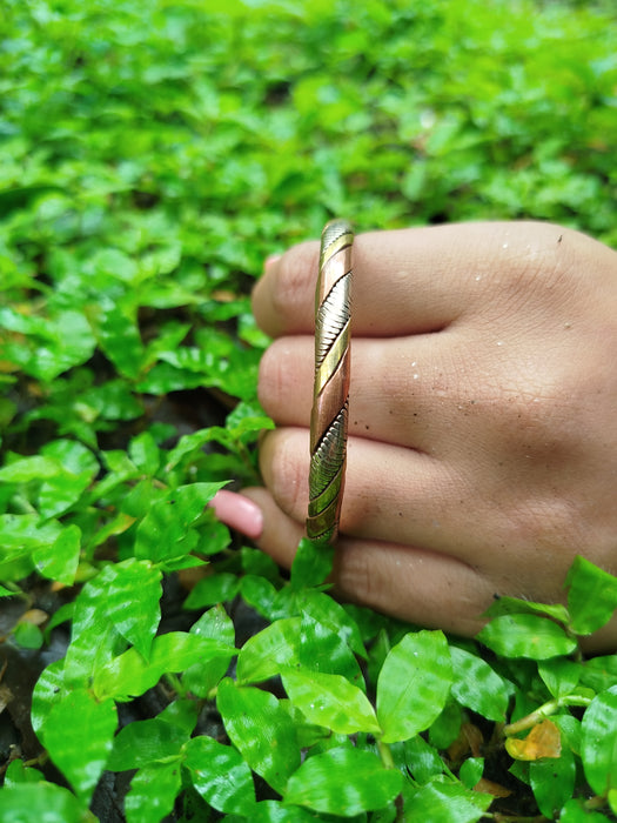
- From where this photo was taken, how far away is the green leaf at (156, 666) (cm)? Return JSON.
- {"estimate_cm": 15.9}
- Has the plant stem at (544, 713) got more than 8.1 centimetres of space between it and the camera? Return JSON.
- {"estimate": true}
- please estimate depth for the spot at pixel (328, 302)
[cm] Return JSON.
- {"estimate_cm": 17.9}
- Tell me if the spot at pixel (406, 421) is farther away than the bangle at (330, 382). Return JSON.
- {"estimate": true}
